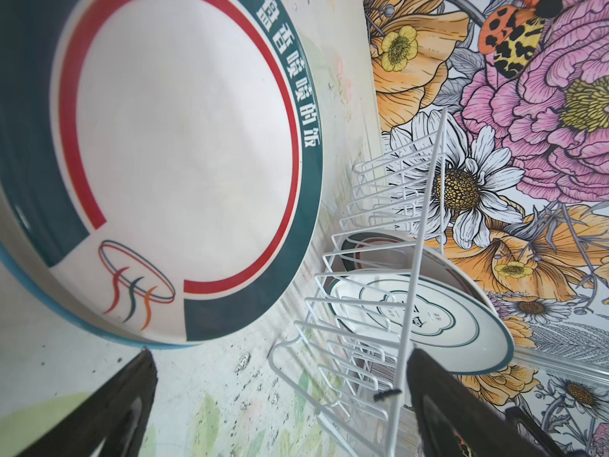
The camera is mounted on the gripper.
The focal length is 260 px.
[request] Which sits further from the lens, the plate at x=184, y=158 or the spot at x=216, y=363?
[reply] Between the spot at x=216, y=363 and the plate at x=184, y=158, the object deeper in the scene is the spot at x=216, y=363.
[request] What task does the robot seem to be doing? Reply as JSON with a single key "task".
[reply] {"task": "moving plates between the table and the dish rack"}
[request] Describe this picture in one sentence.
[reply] A plate with a dark teal and red rim lies near a white wire dish rack holding more dishes, with a colourful floral pattern behind the rack and dark gripper fingers at the bottom edge.
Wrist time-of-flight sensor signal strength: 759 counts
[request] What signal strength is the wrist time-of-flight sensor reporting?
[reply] The wrist time-of-flight sensor reports a signal strength of 759 counts.
